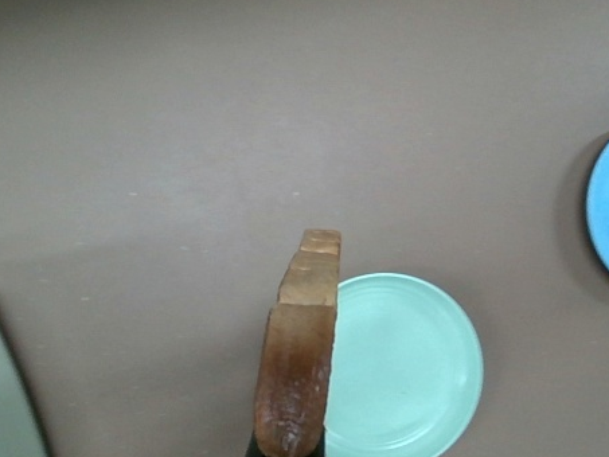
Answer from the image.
1. The brown bread slice near column 301, row 347 — depth in m?
0.143
2. What's the straight distance from the brown bread slice near column 301, row 347 over to the pale green plate near column 417, row 371 in m?
0.405
3. depth of the spot at pixel column 346, row 101
Answer in m.
0.521
4. Estimate the camera's range to the spot at pixel column 67, row 207. Answer in m.
0.500
5. depth from camera for the pale green plate near column 417, row 371
Answer in m.
0.515
6. Estimate, in the real 3D scene, the distance from the spot at pixel column 139, row 209 to the spot at pixel column 71, row 456. Answer in m.
0.247
